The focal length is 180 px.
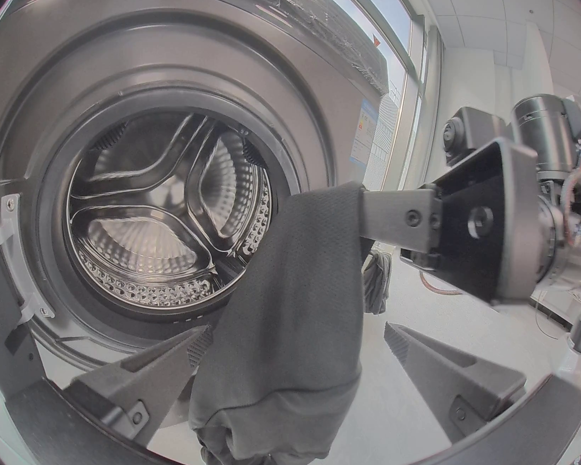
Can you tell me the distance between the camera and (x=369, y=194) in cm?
8.1

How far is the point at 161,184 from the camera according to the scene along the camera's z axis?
1.203 feet

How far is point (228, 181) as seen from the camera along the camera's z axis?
0.493 m

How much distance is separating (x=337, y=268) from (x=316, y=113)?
215 mm

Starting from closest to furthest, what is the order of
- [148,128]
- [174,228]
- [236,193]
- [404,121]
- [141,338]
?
[141,338] → [148,128] → [174,228] → [236,193] → [404,121]

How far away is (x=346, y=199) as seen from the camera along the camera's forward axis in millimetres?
83

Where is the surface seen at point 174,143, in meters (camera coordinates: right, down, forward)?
(-0.265, -0.204, 0.356)

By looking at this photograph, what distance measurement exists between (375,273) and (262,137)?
0.609 metres

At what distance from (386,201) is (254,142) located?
184mm

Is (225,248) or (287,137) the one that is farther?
(225,248)

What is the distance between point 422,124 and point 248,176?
88.82 inches

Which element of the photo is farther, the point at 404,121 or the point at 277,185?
the point at 404,121

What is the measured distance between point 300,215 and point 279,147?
14.6 centimetres

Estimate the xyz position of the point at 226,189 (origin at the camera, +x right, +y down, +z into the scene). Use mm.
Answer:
(-179, -122, 498)

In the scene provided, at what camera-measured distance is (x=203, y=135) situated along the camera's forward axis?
391 mm

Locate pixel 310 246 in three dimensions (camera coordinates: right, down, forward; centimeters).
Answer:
(1.0, 0.7, 9.0)

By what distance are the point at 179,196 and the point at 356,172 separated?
40.2 centimetres

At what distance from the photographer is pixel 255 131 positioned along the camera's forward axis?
0.178m

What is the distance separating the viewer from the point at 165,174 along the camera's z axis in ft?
1.185

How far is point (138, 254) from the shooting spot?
383 mm

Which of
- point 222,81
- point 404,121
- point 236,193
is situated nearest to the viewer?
point 222,81

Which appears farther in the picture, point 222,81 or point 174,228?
point 174,228

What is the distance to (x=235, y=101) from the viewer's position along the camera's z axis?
6.04 inches
